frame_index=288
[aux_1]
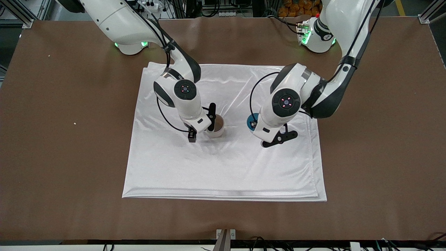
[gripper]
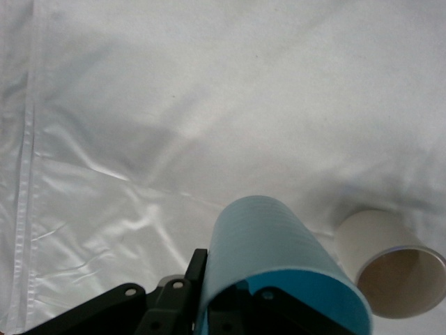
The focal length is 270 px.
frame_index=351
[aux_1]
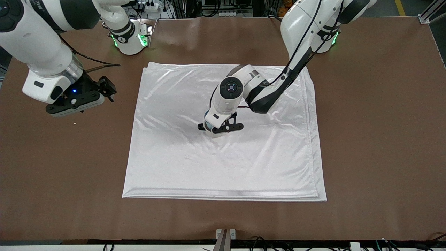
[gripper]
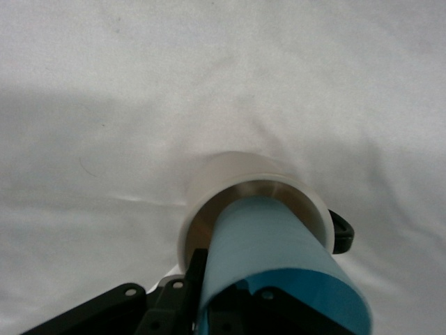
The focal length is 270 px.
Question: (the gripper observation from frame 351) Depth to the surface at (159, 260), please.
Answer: The depth is 24.7 cm.

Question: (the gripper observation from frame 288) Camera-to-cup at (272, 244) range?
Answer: Close to 12.7 cm.

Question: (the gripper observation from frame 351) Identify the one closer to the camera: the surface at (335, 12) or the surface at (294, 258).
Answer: That would be the surface at (294, 258).

